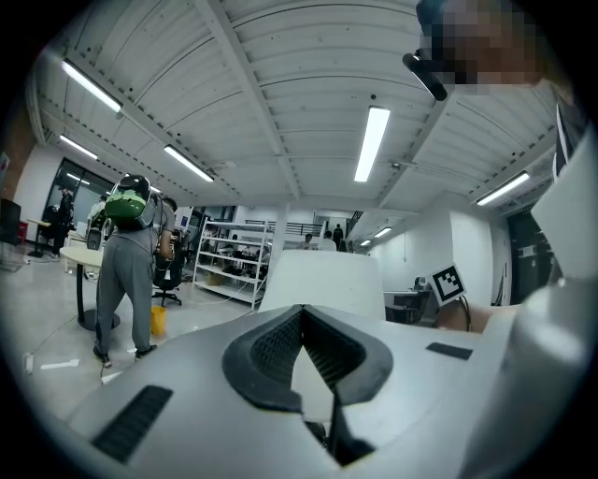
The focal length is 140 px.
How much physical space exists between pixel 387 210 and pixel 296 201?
235.9 centimetres

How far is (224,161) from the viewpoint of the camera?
8.426 ft

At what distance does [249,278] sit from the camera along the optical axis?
3119mm

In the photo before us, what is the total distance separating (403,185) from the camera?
2430mm

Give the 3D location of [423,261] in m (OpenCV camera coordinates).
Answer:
(2.962, 0.583, 2.715)

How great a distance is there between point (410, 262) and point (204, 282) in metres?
5.822

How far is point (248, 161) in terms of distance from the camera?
254.9 cm

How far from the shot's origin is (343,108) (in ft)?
4.330

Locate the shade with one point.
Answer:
(321, 282)

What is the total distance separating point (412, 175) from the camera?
81.94 inches

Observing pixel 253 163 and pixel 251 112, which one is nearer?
pixel 251 112

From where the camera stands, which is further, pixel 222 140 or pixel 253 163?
pixel 253 163

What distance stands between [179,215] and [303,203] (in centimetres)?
522.3

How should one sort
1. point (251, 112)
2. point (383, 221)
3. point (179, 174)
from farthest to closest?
point (383, 221)
point (179, 174)
point (251, 112)

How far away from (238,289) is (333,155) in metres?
3.833

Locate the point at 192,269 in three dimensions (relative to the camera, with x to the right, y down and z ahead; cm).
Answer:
(-415.1, 127.4, 464.1)

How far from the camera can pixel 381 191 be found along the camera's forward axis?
9.361 ft

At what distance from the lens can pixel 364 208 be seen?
3.284 m
